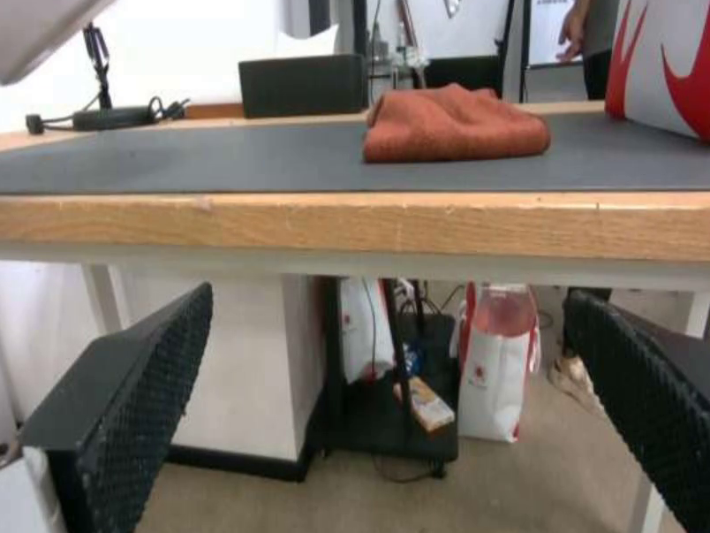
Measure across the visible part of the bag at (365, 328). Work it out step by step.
Real span ≈ 13.9 cm
Edges: (341, 330), (389, 327)
Span in the image = √((389 − 341)² + (330 − 327)²) = 48 px
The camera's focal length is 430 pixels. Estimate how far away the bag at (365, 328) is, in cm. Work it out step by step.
Distance from the camera = focal length × real span ÷ span in the image = 430 × 13.9 ÷ 48 = 124.5 cm
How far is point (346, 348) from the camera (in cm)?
121.8
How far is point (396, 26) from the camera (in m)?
2.58
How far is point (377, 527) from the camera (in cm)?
106.5
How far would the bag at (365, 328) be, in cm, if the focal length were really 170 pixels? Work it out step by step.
Distance from the camera = focal length × real span ÷ span in the image = 170 × 13.9 ÷ 48 = 49.2 cm
